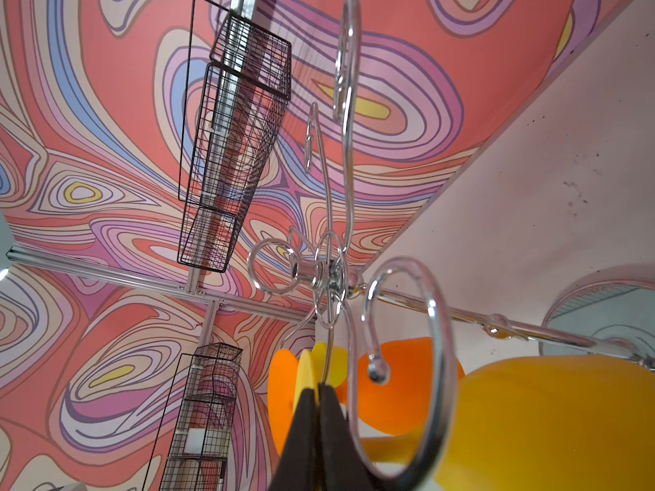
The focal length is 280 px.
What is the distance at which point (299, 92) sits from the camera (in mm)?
479

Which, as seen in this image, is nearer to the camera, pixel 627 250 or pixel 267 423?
pixel 627 250

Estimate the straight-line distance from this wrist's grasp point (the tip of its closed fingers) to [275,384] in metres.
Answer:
0.155

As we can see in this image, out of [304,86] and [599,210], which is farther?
[304,86]

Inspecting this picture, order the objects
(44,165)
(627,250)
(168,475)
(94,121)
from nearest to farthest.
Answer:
(627,250)
(94,121)
(44,165)
(168,475)

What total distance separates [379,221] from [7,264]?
1.048 meters

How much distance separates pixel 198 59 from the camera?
1.444 ft

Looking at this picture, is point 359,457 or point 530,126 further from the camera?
point 530,126

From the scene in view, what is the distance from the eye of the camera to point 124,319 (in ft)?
2.638

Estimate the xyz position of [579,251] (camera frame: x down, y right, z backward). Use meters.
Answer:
(0.006, 0.297, -0.342)

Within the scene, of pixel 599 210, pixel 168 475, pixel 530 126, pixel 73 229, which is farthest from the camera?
pixel 73 229

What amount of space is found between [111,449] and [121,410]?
0.081 metres

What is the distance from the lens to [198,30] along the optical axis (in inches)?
16.15

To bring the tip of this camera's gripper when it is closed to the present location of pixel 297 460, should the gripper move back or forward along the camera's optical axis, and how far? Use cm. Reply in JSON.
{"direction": "back", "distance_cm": 3.1}

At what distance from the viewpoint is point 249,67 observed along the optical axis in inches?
16.95

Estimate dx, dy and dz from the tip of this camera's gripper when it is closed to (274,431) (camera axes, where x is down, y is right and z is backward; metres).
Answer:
(0.092, -0.038, -0.130)

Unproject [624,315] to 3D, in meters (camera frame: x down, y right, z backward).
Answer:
(0.065, 0.296, -0.291)

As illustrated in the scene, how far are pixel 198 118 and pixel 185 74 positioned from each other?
6.6cm

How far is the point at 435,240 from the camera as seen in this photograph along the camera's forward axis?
56.7 cm

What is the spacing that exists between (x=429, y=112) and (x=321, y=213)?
31.2 cm

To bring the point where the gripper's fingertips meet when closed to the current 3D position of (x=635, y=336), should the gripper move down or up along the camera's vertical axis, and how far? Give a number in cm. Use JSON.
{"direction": "down", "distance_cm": 3.1}

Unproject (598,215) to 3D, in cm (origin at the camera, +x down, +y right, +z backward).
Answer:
(-3.3, 31.2, -33.5)

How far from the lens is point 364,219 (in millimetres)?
699

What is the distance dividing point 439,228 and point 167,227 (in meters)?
0.679

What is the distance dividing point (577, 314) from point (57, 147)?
0.921m

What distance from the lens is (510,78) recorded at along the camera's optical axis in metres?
0.461

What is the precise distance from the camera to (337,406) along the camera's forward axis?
8.1cm
